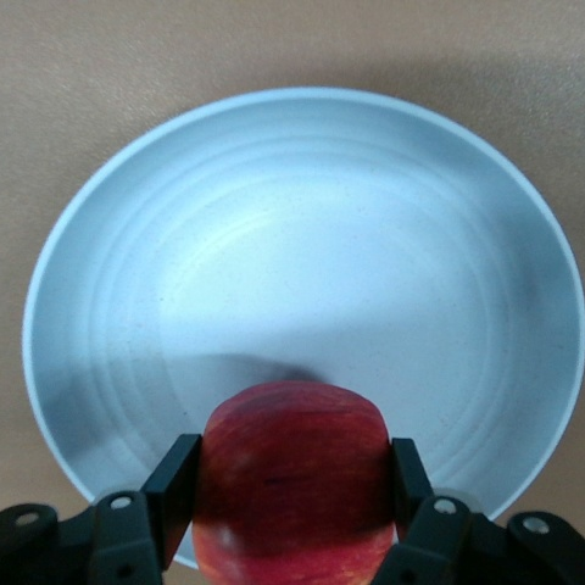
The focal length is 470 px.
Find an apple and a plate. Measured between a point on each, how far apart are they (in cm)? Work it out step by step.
Apple: at (293, 496), depth ≈ 12.9 cm
Plate: at (328, 234), depth ≈ 17.1 cm
Offset in the image plane ≈ 7.8 cm
Depth offset = 17.1 − 12.9 = 4.2 cm
Straight-line distance = √(offset in the image plane² + depth offset²) = √(7.8² + 4.2²) = 8.9 cm
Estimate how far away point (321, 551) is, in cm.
12.8
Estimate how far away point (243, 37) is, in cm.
15.3
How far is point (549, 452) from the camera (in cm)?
18.5
